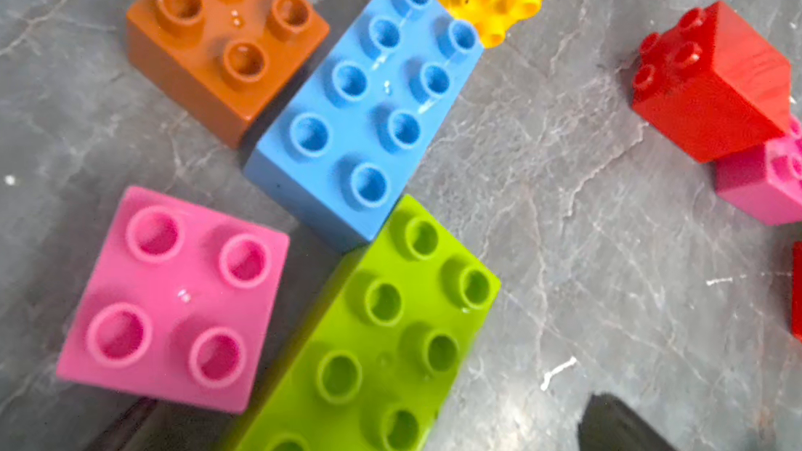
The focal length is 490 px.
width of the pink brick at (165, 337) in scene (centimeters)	3.1
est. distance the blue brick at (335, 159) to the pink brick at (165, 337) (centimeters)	4.6
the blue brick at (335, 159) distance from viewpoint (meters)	0.108
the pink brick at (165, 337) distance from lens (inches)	3.4
